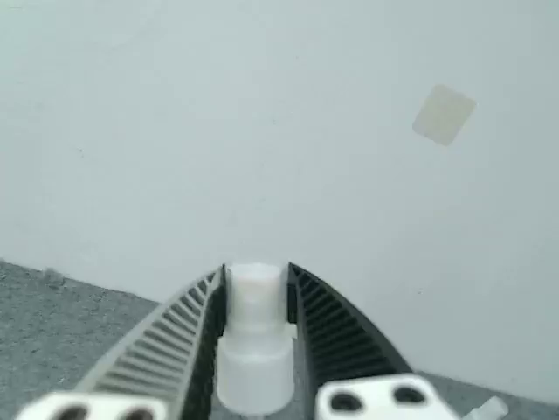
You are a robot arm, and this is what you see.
<question>Can you estimate how far pixel 518,401 is from pixel 84,205?
Options: 26.6 inches | 48.4 inches</question>
<answer>26.6 inches</answer>
<question>In this picture, how far from the camera is pixel 84,205?
Options: 27.7 inches | 13.6 inches | 19.4 inches</question>
<answer>19.4 inches</answer>
<question>Pixel 130,188 — depth?
Options: 19.1 inches | 10.1 inches</question>
<answer>19.1 inches</answer>
